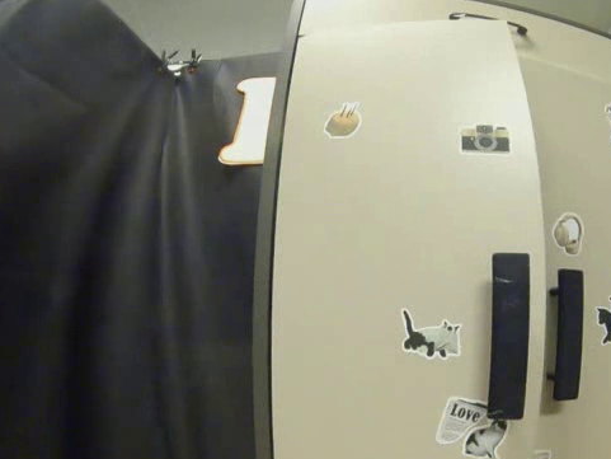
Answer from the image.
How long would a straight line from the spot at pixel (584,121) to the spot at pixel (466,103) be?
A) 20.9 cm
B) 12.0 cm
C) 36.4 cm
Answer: A
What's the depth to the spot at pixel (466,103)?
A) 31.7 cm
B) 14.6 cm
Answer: A
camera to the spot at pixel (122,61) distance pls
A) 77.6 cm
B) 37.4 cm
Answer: A
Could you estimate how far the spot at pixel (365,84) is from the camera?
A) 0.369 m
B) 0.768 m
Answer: A
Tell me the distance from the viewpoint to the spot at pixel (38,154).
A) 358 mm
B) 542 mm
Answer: B
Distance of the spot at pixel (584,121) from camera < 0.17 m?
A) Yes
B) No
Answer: B
